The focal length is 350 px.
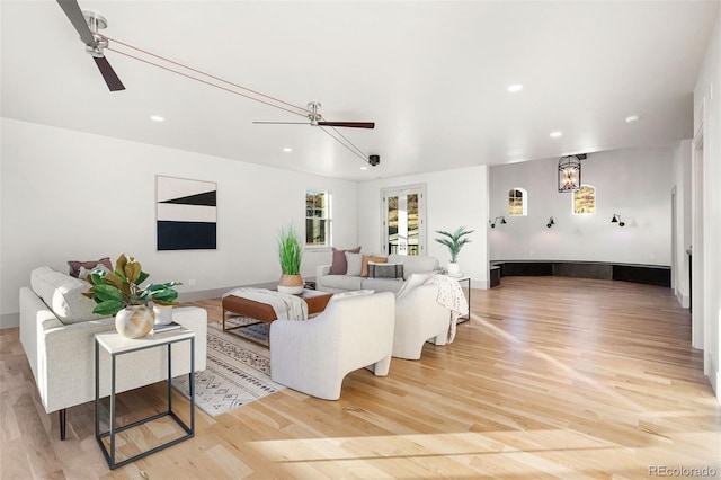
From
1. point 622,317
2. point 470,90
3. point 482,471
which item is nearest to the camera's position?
point 482,471

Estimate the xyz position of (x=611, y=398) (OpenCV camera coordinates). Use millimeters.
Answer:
(1849, 1168, 2578)

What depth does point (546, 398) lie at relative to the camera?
102 inches

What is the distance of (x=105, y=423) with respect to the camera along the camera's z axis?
2256 millimetres

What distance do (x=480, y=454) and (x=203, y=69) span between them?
11.9ft

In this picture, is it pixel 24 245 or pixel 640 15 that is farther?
pixel 24 245

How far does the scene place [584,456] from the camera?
1902 millimetres

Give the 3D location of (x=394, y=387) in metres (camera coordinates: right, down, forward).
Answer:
(0.27, 1.16, 2.77)

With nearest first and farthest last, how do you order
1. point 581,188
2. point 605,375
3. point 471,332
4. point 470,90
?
point 605,375 < point 470,90 < point 471,332 < point 581,188

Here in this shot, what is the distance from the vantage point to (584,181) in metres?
10.0

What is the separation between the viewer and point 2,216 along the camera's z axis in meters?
4.43

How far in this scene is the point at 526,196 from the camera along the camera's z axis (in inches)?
425

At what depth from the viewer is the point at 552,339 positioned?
13.1 ft

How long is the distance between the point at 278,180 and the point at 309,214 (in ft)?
3.85

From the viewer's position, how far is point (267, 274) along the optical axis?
739 centimetres

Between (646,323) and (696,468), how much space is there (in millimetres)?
3556

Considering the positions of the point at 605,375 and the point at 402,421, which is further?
the point at 605,375

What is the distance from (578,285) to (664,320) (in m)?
3.62

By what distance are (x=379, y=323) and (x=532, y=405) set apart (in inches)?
47.8

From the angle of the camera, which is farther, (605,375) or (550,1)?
(605,375)

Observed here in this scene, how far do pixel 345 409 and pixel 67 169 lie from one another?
17.0 feet

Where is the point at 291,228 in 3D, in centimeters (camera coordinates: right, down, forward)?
(-152, -26, 766)

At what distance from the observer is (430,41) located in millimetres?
2676
